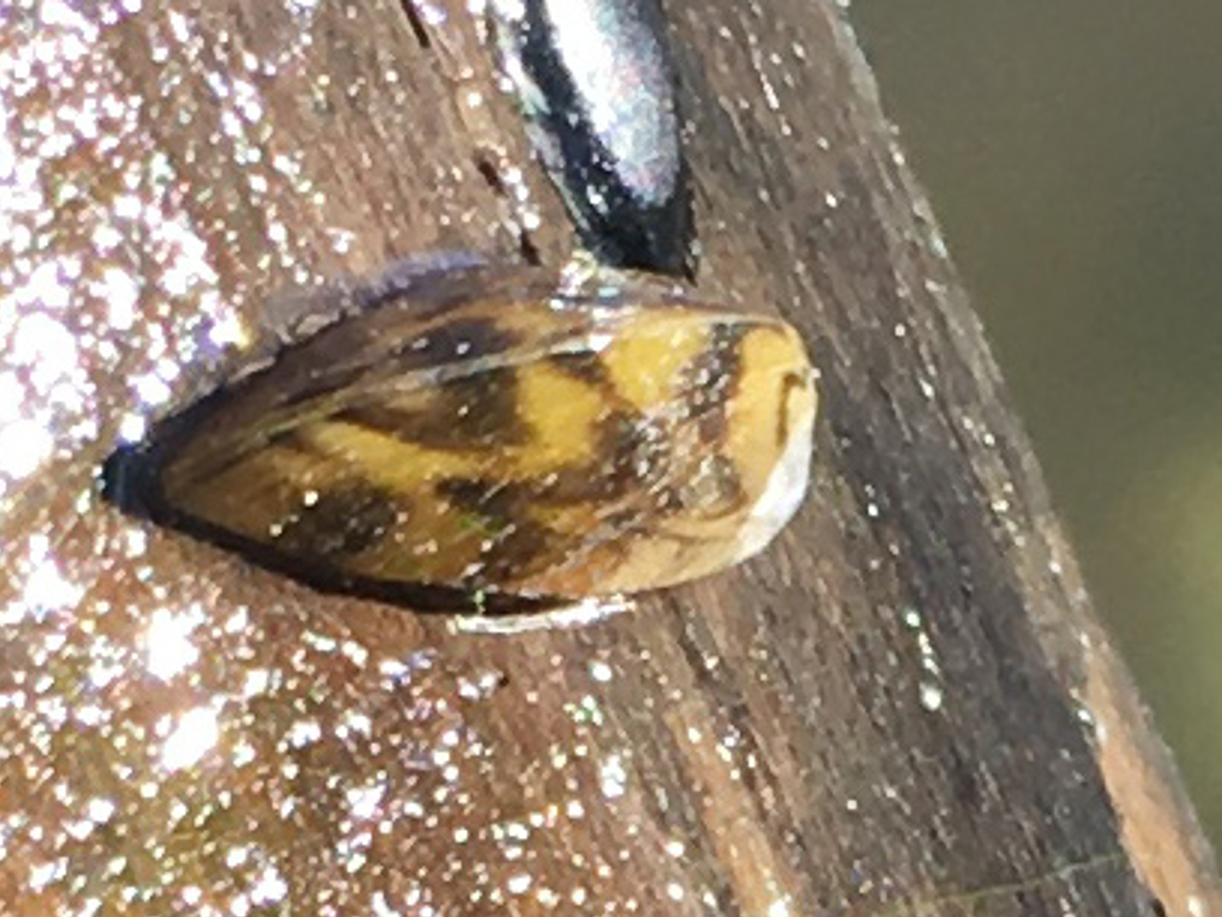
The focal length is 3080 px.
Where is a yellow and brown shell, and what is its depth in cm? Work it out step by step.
Position in the image: (504, 442)
Endpoints: (145, 471), (810, 418)
Apparent size = √((810 - 145)² + (471 - 418)²) = 667 px
Real size ≈ 2.1 cm
Depth = focal length × real size / apparent size = 3080 × 2.1 / 667 = 9.7 cm
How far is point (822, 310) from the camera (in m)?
0.11
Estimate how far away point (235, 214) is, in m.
0.10
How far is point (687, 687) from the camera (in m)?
0.10
